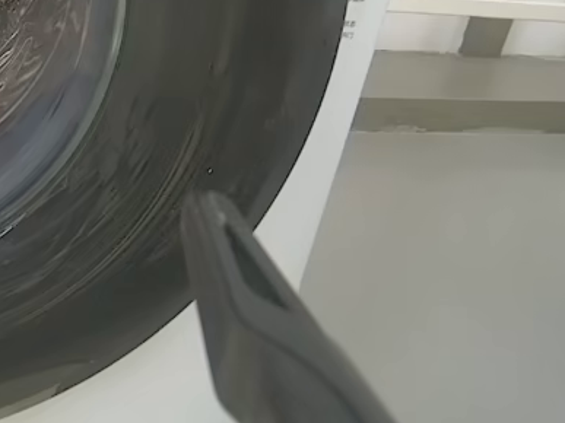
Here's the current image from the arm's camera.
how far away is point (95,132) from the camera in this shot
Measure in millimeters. 347 mm.
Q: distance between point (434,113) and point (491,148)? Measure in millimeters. It comes to 120 mm.
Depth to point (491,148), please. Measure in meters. I'd say 1.507 m.
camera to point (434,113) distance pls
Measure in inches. Estimated at 59.1 in.
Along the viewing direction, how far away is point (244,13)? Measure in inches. It's roughly 12.3 in from the lens.
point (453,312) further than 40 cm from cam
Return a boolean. True
